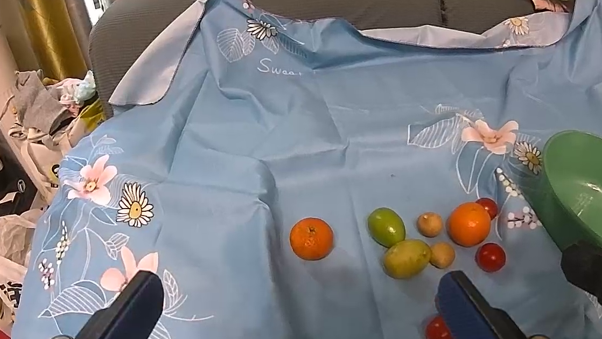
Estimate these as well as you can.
1. If the tomato near [490, 256] is nudged a bit to the left in the camera view, does the horizontal gap between it and the orange near [310, 237] shrink?
yes
2. If I poke the tomato near [490, 256] on its right side, will it slide toward the centre of the photo?
yes
